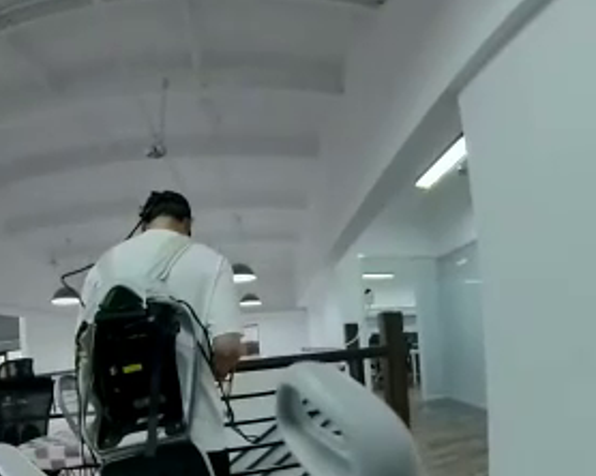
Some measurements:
A string stretched from the spot at column 380, row 123 to the spot at column 537, row 187 would measure 148cm.
A string stretched from the spot at column 232, row 228 to the spot at column 346, row 164 would measure 304cm.
A string stretched from the spot at column 371, row 215 to the spot at column 367, row 275 would measure 209cm.
The spot at column 371, row 215 lies at roughly 281cm from the camera.
In this image, the depth of the spot at column 346, row 164 is roughly 303cm.
